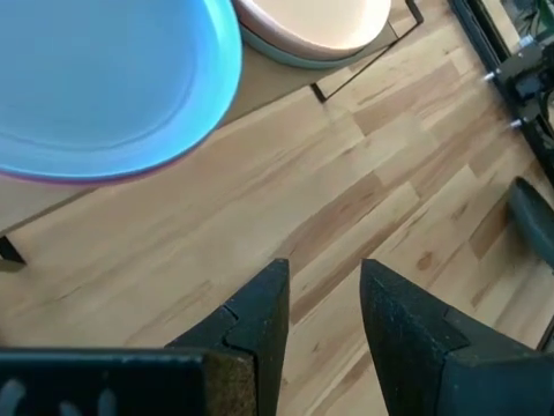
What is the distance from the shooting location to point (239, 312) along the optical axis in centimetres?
7.1

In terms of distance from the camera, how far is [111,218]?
14.42 inches

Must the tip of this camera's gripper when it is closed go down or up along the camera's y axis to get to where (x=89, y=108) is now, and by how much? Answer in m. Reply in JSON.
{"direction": "up", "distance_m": 0.075}

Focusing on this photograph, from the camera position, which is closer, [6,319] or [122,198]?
[6,319]

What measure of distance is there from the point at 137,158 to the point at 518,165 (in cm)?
73.6

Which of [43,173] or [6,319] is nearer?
[43,173]

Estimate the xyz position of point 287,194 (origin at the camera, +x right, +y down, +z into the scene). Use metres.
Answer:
(0.014, -0.016, 0.457)

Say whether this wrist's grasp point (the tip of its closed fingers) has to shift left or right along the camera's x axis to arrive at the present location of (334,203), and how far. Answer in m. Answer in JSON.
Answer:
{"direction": "right", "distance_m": 0.059}

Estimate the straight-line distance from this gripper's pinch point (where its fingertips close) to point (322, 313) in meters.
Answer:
0.352

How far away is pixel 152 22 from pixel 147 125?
72 mm

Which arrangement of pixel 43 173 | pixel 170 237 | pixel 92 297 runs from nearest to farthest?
pixel 43 173, pixel 92 297, pixel 170 237

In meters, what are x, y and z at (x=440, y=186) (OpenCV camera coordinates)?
(0.260, -0.034, 0.582)

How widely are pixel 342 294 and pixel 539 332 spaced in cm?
41.5

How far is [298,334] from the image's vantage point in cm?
42.3

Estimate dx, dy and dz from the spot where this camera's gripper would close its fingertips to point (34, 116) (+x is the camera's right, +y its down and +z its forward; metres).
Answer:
(-0.141, -0.068, 0.090)

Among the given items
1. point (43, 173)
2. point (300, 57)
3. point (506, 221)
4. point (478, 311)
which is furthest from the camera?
point (506, 221)

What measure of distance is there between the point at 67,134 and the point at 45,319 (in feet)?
0.661

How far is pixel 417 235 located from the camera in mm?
536

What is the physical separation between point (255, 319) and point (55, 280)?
1.084ft

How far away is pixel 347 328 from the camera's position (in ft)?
1.485

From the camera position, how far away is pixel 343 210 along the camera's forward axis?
488 mm

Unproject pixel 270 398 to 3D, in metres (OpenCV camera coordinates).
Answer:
(-0.001, 0.037, 0.072)

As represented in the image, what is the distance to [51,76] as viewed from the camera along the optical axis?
208mm

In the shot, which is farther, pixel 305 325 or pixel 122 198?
pixel 305 325

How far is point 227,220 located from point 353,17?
0.235 meters

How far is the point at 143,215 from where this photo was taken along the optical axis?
0.379 metres

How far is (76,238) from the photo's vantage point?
1.147 feet
